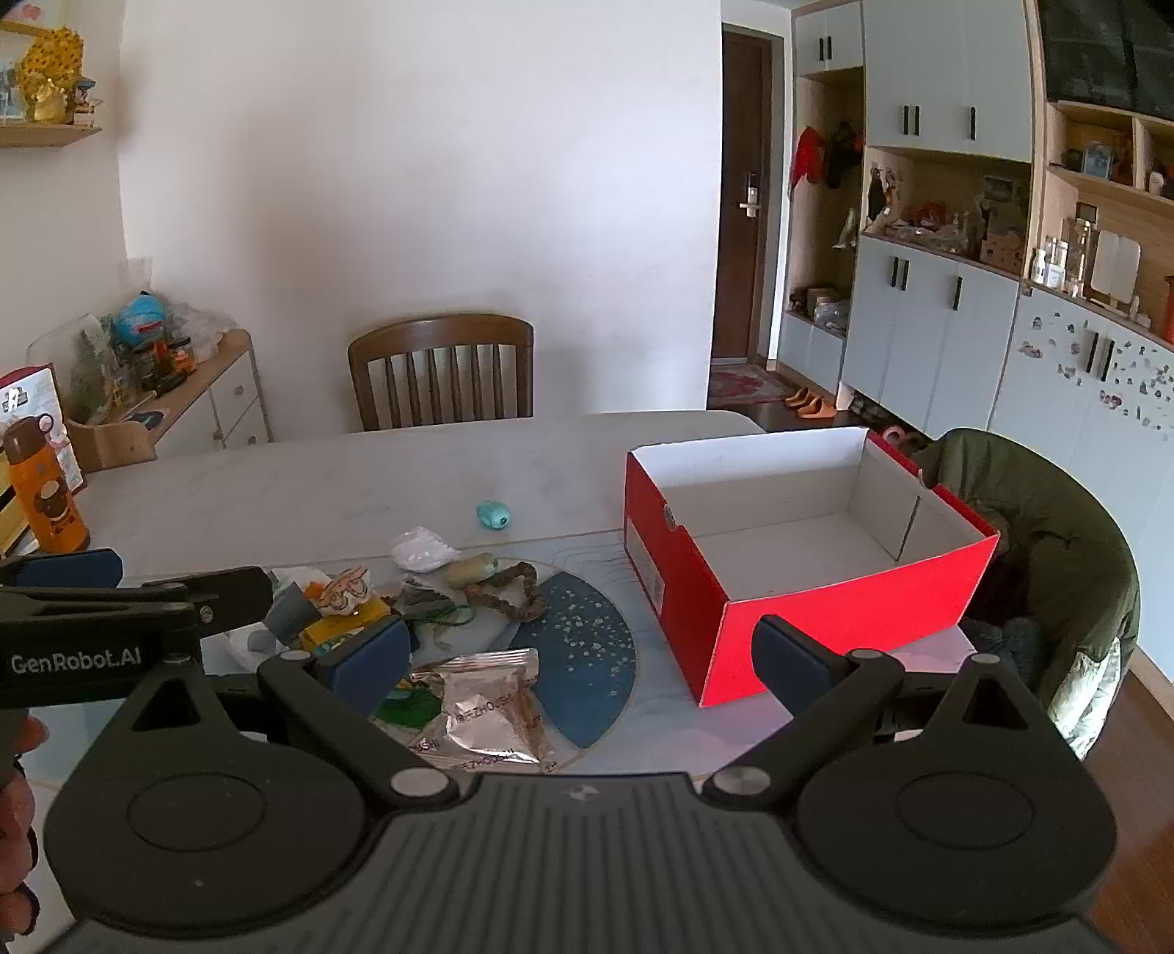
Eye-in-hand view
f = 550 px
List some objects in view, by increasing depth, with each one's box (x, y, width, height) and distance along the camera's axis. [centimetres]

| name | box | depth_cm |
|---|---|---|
| shiny foil packet | [409, 648, 145, 125] | 33.1 |
| white plastic bag | [390, 527, 70, 46] | 50.1 |
| red cardboard box | [625, 429, 373, 277] | 55.1 |
| teal egg-shaped object | [476, 501, 35, 30] | 56.1 |
| white drawer cabinet | [155, 392, 69, 67] | 90.1 |
| white plastic bag | [169, 302, 67, 61] | 108.7 |
| white drawer cabinet | [210, 354, 48, 80] | 111.5 |
| white drawer cabinet | [225, 399, 44, 51] | 120.8 |
| brown wooden chair | [348, 314, 185, 117] | 126.4 |
| white drawer cabinet | [844, 236, 174, 202] | 194.9 |
| brown door | [712, 31, 59, 329] | 234.7 |
| orange shoe | [797, 397, 39, 23] | 269.1 |
| white drawer cabinet | [780, 314, 65, 82] | 283.7 |

